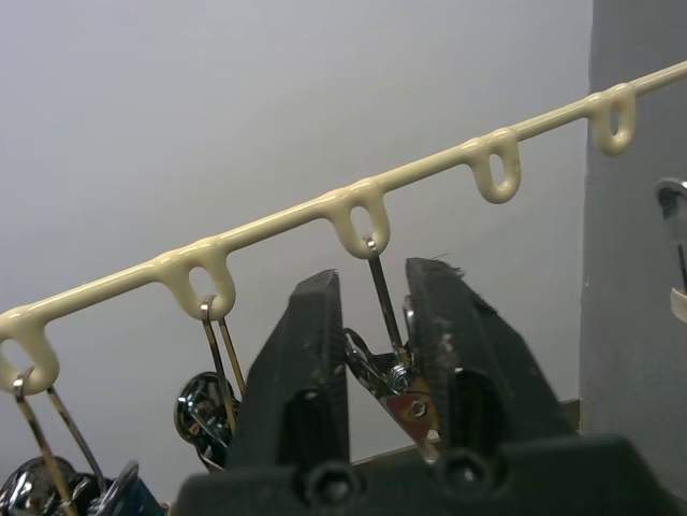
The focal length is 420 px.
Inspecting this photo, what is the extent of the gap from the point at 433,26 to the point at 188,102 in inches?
16.07

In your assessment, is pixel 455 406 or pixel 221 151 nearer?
pixel 455 406

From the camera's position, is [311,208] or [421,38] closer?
[311,208]

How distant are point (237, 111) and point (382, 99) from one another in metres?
0.236

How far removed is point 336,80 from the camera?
665 mm

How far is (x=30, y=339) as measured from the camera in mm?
121

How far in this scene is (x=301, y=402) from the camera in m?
0.067

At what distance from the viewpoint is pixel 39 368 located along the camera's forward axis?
0.137m

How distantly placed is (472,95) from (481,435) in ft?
2.441

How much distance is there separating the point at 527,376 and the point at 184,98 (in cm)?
68.9

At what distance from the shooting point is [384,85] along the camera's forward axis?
0.682 m

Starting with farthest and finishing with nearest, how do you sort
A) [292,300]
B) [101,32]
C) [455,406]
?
[101,32] → [292,300] → [455,406]

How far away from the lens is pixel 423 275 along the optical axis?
92 mm

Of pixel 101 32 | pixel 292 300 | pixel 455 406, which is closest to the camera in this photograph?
pixel 455 406

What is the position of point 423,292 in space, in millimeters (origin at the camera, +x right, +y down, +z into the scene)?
(16, 6, 85)

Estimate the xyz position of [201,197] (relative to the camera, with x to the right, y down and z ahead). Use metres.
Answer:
(-0.237, -0.108, 0.687)

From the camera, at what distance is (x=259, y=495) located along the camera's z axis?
5.0cm

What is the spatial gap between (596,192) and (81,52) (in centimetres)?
88.1

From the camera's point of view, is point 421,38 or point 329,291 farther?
point 421,38

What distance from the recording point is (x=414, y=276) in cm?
9.4

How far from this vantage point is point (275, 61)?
641 mm

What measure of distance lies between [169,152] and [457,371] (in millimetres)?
688

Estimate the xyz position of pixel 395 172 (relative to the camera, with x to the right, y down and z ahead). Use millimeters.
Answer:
(16, -28, 130)
